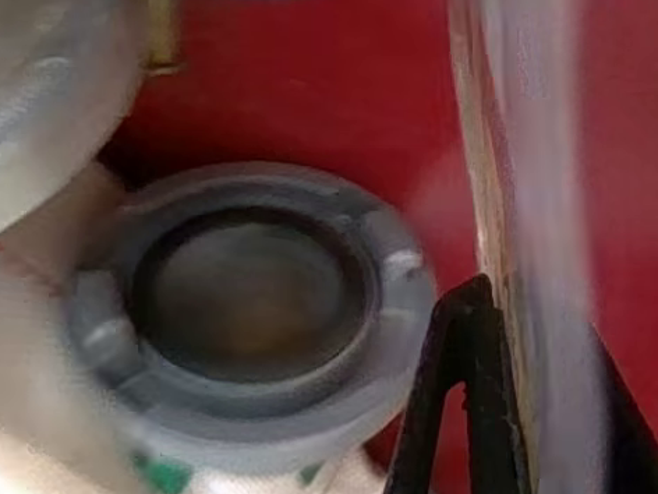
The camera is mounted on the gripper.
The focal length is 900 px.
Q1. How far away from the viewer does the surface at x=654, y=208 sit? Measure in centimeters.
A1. 26.1 cm

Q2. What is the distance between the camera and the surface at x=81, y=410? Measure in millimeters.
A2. 264 mm

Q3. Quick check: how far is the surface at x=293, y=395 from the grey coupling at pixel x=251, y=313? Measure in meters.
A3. 0.033 m

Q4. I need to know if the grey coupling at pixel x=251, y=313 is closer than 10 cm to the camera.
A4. no

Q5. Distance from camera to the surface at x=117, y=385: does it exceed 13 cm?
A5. yes

